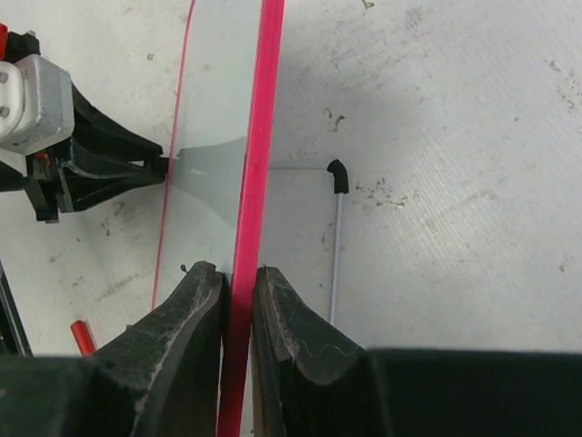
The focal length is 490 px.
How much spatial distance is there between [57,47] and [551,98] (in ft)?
1.446

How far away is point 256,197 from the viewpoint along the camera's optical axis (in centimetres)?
12.4

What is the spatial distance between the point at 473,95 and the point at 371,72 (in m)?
0.075

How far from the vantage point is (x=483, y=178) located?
13.74 inches

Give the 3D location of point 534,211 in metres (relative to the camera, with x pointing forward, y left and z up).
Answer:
(0.339, -0.162, 0.005)

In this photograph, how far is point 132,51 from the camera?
442mm

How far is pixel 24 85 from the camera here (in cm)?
23.4

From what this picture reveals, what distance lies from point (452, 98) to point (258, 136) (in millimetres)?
273

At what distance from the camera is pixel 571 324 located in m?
0.325

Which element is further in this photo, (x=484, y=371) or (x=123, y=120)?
(x=123, y=120)

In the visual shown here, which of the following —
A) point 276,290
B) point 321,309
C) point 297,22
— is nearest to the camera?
point 276,290

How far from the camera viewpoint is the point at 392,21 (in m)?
0.378

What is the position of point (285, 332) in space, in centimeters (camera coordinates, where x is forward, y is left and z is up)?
(9.0, 0.1, -2.1)

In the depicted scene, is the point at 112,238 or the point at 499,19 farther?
the point at 112,238

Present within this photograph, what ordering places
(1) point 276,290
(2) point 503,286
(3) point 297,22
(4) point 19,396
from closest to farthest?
(4) point 19,396, (1) point 276,290, (2) point 503,286, (3) point 297,22

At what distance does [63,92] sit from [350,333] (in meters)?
0.251

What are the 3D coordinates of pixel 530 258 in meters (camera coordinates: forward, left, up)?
(0.336, -0.157, -0.027)

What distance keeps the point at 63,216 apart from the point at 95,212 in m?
0.038

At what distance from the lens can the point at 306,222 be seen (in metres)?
0.379

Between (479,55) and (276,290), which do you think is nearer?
(276,290)

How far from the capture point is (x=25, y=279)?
0.450 m

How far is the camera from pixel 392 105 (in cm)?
37.1

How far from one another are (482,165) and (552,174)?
0.043 metres
